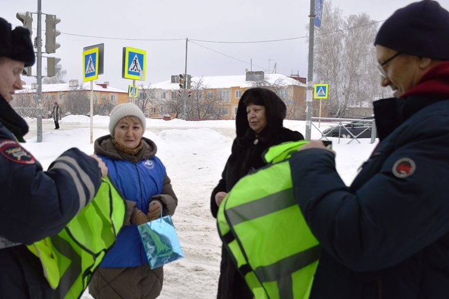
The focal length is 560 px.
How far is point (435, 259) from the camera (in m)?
1.67
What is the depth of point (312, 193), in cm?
170.8
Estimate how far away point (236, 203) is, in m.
1.85
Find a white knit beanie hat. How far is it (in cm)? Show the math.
Location: (125, 112)
Opposite edges: (110, 117), (143, 113)
Apparent size = √((143 - 110)² + (117 - 113)²) = 33 px
Physical size ≈ 17.9 cm
Depth = focal length × physical size / apparent size = 560 × 17.9 / 33 = 303.8 cm
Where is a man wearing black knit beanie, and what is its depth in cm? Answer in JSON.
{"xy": [412, 206], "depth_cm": 157.3}
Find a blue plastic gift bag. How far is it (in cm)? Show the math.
Location: (161, 241)
Opposite edges: (155, 219), (166, 263)
Apparent size = √((166 - 155)² + (263 - 219)²) = 45 px
Physical size ≈ 22.6 cm
Depth = focal length × physical size / apparent size = 560 × 22.6 / 45 = 281.2 cm
